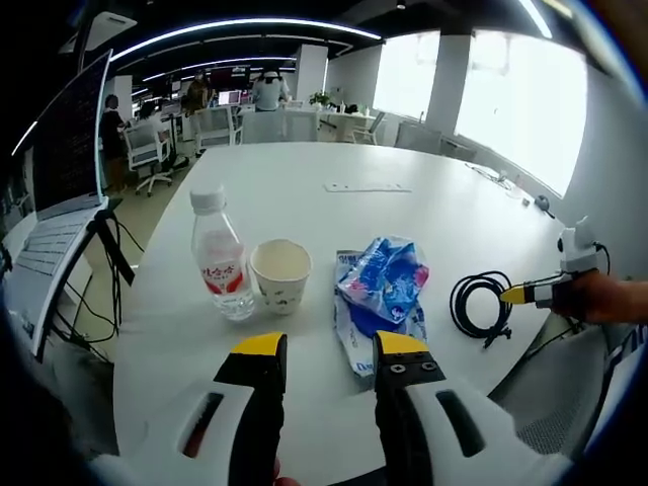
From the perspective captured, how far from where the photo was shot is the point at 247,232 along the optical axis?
396 millimetres

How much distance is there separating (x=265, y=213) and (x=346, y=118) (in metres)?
3.656

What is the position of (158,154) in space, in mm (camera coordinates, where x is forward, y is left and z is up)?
(1803, 2083, 1058)

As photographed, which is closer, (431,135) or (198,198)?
(198,198)

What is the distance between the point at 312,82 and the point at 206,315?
20.581 ft

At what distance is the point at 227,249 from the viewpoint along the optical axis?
0.183 metres

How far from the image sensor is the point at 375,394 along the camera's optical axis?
0.637 ft

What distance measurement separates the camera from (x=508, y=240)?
51.1 centimetres

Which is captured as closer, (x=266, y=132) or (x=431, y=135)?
(x=266, y=132)

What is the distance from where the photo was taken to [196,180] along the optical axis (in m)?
0.569

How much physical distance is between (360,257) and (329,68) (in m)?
7.335

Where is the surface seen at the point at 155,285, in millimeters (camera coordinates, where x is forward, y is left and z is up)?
(260, 288, -72)

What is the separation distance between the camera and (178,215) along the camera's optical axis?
0.415 m

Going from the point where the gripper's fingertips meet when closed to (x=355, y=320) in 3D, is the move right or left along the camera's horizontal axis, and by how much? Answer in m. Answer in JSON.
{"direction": "right", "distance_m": 0.036}

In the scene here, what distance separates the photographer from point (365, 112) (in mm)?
3314

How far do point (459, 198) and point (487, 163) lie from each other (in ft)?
6.992

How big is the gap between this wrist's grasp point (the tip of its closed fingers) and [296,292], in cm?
11.9

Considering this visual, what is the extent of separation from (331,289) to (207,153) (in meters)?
0.899

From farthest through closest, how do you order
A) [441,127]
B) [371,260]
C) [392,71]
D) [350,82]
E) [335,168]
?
[350,82] → [392,71] → [441,127] → [335,168] → [371,260]

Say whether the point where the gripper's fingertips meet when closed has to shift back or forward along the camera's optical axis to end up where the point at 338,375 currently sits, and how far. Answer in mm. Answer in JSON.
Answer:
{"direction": "forward", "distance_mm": 88}

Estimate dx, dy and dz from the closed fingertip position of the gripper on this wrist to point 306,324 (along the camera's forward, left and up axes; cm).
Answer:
(13.8, 2.8, -5.7)

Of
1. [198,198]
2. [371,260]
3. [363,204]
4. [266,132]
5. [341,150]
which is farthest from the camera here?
[266,132]

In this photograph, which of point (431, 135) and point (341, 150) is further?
point (431, 135)

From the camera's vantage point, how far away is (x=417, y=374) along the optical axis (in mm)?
72

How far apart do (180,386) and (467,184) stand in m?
1.211

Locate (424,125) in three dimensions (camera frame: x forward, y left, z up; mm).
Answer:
(2766, -1487, 1833)

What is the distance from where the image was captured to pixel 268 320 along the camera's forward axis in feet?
0.850
